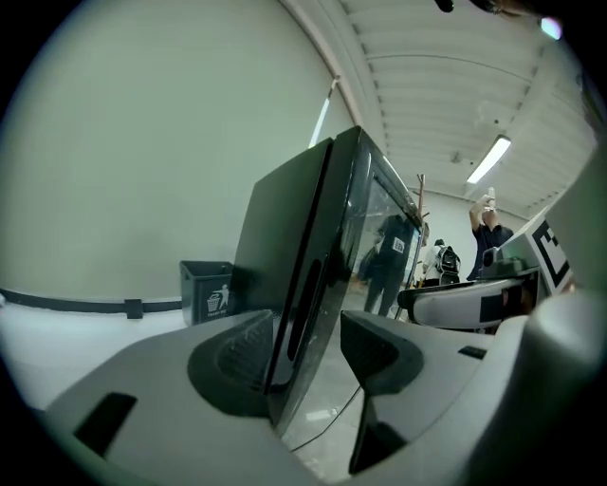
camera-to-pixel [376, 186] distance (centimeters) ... 16.0
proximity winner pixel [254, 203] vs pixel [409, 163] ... pixel [254, 203]
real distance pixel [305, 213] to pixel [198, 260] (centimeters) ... 67.8
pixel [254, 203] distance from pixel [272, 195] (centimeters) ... 12.4
